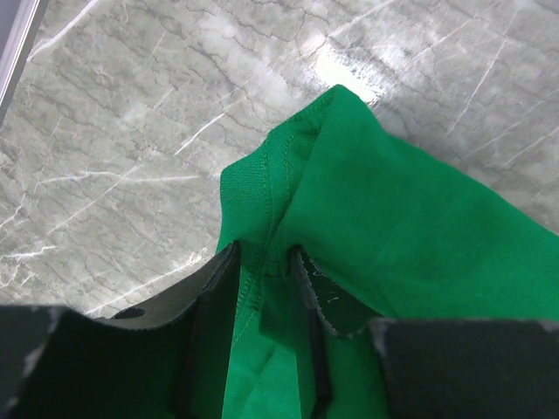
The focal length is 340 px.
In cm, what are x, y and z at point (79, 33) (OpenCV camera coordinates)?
(-9.4, -8.4, 15.9)

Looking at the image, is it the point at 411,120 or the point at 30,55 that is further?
the point at 30,55

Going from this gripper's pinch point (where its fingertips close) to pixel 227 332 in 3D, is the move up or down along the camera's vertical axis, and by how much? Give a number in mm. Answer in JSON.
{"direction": "down", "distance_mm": 22}

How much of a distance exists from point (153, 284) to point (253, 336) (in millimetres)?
60

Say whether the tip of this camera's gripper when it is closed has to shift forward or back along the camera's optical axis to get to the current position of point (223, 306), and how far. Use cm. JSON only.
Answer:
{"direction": "back", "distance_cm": 4.5}

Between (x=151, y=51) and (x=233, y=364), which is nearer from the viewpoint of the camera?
(x=151, y=51)

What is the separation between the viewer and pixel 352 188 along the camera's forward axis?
0.456ft

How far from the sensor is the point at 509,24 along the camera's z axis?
0.115m

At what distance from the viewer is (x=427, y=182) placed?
131mm

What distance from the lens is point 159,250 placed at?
17.4cm

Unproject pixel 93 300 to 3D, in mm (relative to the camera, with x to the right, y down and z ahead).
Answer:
(-106, 51, 194)

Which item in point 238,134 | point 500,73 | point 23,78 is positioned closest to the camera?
point 500,73

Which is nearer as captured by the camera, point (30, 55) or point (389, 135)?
point (389, 135)

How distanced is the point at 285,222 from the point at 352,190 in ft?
0.103

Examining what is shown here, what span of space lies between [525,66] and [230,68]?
109 mm

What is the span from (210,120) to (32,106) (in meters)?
0.102

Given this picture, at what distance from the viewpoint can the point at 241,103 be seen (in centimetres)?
14.6

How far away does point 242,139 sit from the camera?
0.149 meters

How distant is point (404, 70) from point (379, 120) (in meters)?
0.020

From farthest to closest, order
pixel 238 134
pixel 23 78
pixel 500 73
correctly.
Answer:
pixel 23 78 → pixel 238 134 → pixel 500 73

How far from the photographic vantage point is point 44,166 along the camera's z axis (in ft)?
0.598

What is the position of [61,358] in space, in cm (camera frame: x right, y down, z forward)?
(-2.2, 1.5, 3.4)

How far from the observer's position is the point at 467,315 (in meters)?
0.139

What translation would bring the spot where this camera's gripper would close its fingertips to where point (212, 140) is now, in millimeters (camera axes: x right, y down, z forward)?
(-23, -50, 4)

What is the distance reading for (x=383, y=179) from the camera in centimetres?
13.5

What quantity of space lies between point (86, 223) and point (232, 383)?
4.54 inches

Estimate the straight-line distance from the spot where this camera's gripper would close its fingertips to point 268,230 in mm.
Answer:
10
